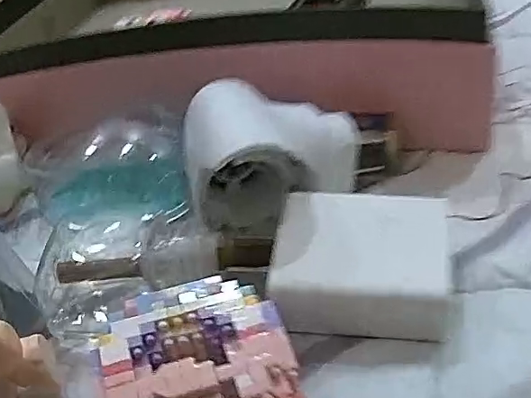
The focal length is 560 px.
Question: As a diptych made by cutting this image in two, which panel omits the white charger block @ 359,263, right or left?
Answer: left

Question: After img = np.flipud(img), which side of the brick-built toy is the white charger block @ 359,263 on, left or right?
Answer: right

Question: After rotating the image 180 degrees, would the brick-built toy be shown lower than the white charger block @ 359,263?
Answer: no

Question: If the photo were read like a map with north at the top, which of the brick-built toy or the white charger block @ 359,263 would be further south?
Answer: the brick-built toy

